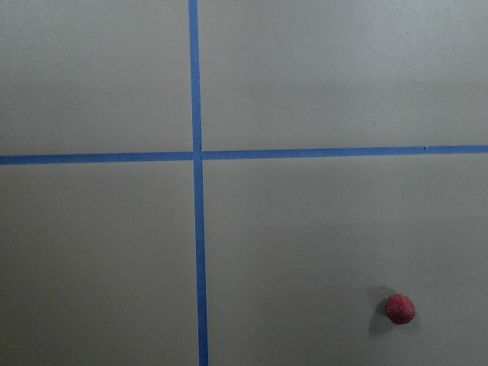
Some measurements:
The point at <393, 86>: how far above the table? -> About 0 mm.
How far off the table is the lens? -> About 394 mm.
